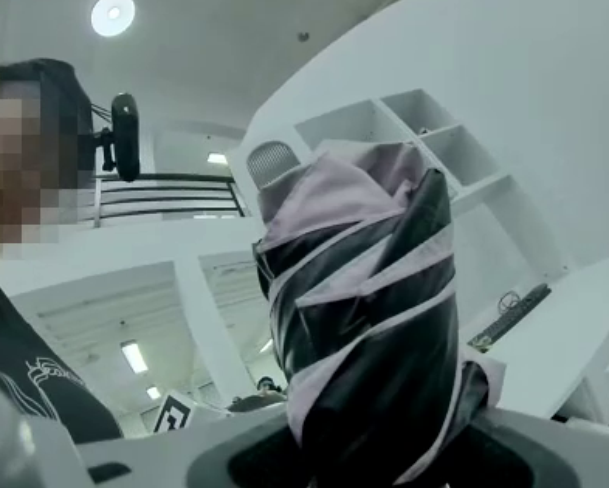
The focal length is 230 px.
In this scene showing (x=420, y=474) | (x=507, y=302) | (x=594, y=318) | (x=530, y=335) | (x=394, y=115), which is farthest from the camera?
(x=394, y=115)

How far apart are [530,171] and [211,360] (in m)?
2.115

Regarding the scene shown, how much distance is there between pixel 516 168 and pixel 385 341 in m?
1.095

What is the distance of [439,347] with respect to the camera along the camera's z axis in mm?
64

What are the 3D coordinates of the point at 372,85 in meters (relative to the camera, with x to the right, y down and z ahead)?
(0.338, -0.952, 1.265)

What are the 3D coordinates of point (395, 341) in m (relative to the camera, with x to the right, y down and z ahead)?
(0.027, 0.030, 0.064)

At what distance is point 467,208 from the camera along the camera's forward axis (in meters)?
0.872

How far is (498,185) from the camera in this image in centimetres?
76.2

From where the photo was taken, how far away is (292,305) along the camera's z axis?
0.273 ft

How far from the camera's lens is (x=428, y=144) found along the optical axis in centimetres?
88.6

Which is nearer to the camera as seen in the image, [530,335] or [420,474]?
[420,474]

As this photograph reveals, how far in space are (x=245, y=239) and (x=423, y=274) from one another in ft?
7.861

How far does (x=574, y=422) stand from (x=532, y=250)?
2.683ft

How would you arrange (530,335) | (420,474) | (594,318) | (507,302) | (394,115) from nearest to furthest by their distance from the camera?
1. (420,474)
2. (594,318)
3. (530,335)
4. (507,302)
5. (394,115)

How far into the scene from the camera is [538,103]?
640mm

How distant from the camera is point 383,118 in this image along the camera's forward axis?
97.6 centimetres

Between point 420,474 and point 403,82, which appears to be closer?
point 420,474

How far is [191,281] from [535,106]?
2377mm

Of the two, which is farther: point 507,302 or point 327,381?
point 507,302

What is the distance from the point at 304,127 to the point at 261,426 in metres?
1.086

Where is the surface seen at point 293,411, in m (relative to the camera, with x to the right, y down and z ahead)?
(-0.007, 0.059, 0.073)

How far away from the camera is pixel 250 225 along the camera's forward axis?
2.528 m

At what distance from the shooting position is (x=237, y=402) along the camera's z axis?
2.827 ft
